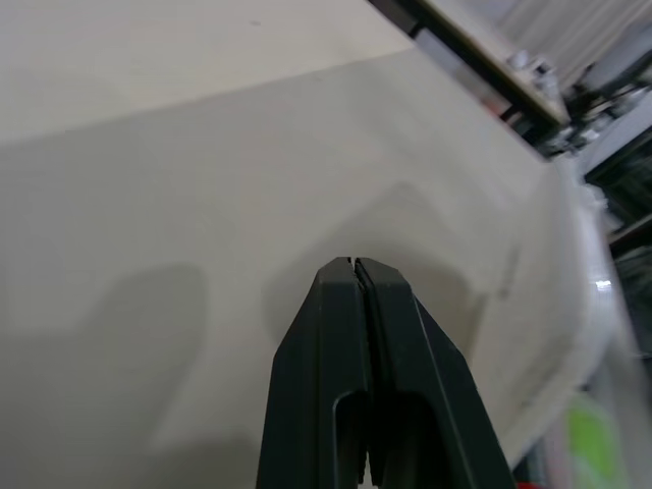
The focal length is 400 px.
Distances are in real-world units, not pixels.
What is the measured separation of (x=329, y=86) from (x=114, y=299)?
298 millimetres

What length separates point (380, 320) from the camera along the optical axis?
0.227ft

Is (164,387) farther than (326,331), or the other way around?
(164,387)

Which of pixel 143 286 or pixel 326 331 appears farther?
pixel 143 286

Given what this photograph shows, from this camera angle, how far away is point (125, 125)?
18.9cm

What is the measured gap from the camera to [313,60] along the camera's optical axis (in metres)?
0.384

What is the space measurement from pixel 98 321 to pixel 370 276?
91 mm

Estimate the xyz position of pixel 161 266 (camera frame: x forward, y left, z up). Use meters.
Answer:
(0.148, 0.061, -0.007)

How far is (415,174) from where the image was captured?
34.5cm

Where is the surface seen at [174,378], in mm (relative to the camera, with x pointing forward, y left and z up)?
(122, 46, -41)

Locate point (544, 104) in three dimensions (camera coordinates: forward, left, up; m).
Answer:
(0.981, -0.543, 0.354)

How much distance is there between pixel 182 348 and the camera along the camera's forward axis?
0.131 meters

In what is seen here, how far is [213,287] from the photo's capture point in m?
0.154

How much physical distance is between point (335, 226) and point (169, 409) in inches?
5.51

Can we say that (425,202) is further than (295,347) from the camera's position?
Yes

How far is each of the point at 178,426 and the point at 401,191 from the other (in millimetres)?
240

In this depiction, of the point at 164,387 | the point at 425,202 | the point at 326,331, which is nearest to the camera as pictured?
the point at 326,331

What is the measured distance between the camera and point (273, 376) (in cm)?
6.4

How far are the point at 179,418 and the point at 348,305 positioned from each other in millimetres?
75

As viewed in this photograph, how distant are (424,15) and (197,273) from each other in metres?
1.116

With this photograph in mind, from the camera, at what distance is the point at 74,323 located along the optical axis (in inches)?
4.64

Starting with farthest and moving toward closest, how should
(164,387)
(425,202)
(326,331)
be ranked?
(425,202)
(164,387)
(326,331)

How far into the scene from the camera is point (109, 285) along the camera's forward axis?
0.432 feet
